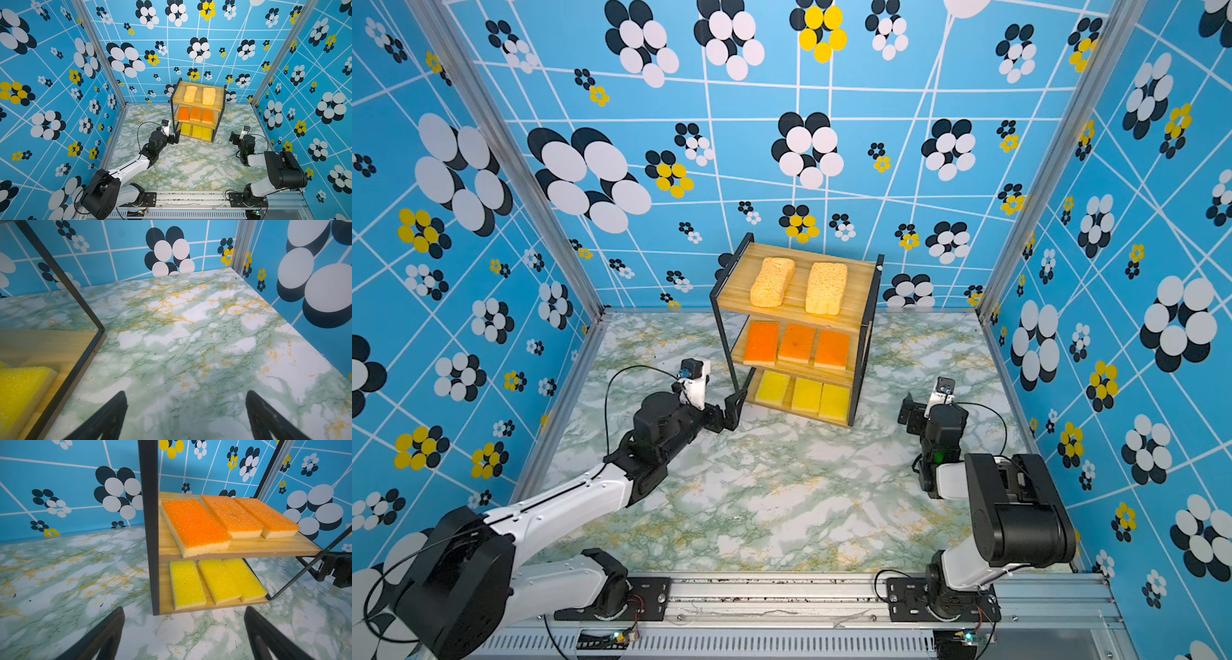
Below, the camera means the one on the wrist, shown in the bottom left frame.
Q: What lateral offset do the fingertips have to make up to be aligned with the black frame post at (150, 526)? Reply in plain English.
A: Should be 3.0 cm left.
Q: How much reach is still needed along the approach axis to get level with the black frame post at (150, 526)? Reply in plain English.
A: 5.1 cm from the fingertips.
Q: How far should the fingers shift up or down, in the wrist frame, to be in line with the black frame post at (150, 526)? Reply in plain English.
A: Offset is 4.8 cm up.
